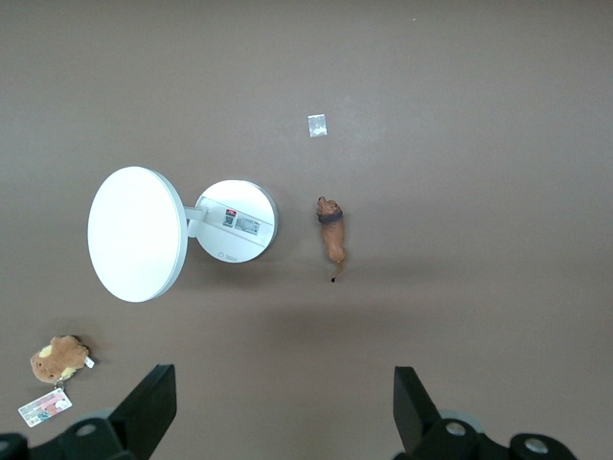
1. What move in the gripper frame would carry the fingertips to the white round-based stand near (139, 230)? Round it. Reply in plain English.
You'd move 13 cm left, 5 cm up and 15 cm forward.
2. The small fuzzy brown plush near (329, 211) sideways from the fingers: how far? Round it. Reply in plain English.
It's 3 cm right.
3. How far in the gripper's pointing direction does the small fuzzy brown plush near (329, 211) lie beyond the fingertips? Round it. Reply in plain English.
Approximately 32 cm.
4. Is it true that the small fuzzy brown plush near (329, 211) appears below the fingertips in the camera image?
No.
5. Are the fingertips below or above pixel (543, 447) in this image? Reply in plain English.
The fingertips appear above pixel (543, 447) in the image.
